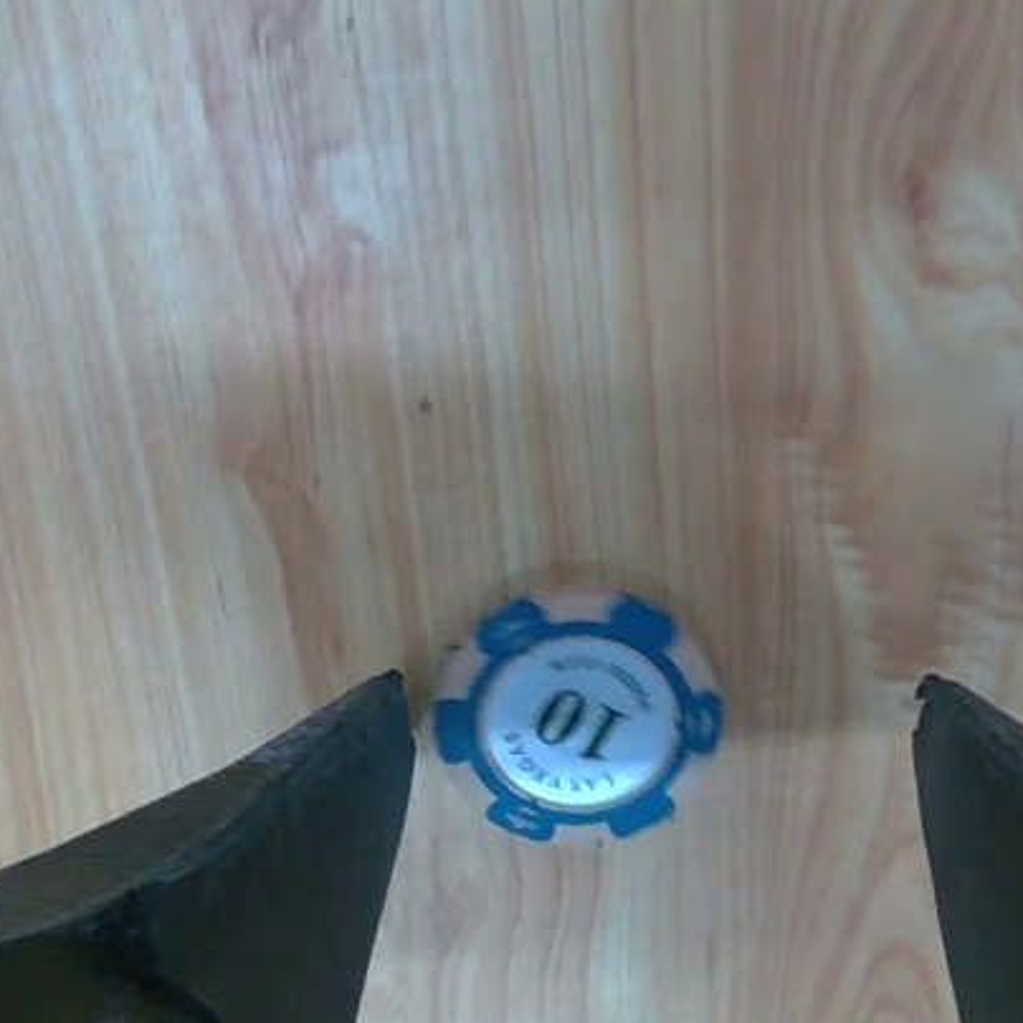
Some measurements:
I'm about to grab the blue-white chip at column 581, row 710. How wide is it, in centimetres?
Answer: 3.6 cm
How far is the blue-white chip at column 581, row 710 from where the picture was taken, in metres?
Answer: 0.147 m
